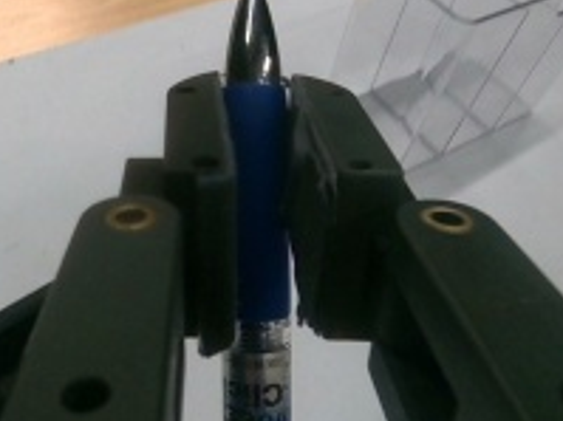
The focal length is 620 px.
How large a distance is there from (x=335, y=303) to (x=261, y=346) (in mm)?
18

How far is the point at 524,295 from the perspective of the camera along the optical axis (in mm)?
68

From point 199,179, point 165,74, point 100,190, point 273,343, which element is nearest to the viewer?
point 199,179

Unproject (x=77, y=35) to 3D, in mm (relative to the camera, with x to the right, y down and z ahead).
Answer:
(-132, -114, 382)

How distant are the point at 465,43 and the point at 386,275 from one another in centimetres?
19.9

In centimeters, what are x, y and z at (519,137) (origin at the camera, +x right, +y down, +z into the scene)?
(13.5, -4.3, 36.8)

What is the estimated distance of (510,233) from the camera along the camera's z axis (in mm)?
319

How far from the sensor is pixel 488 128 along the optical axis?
35.7cm

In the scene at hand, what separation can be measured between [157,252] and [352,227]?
26 millimetres

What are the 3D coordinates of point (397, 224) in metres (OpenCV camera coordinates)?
(0.014, 0.002, 0.077)

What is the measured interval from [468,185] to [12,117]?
240 millimetres

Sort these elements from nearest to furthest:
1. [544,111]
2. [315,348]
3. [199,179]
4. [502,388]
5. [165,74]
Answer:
[502,388] → [199,179] → [315,348] → [165,74] → [544,111]

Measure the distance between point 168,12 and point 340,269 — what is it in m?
0.37

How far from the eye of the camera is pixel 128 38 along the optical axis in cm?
35.9

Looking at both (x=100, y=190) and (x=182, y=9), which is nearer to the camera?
(x=100, y=190)

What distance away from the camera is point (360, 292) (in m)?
0.09

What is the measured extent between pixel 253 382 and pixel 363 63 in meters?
0.23

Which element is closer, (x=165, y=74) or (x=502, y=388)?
(x=502, y=388)

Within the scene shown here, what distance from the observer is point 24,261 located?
0.25 metres

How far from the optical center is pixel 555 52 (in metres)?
0.33

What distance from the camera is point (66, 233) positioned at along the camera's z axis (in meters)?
0.27

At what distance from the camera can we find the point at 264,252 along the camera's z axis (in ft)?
0.32

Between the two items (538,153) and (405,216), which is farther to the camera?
(538,153)
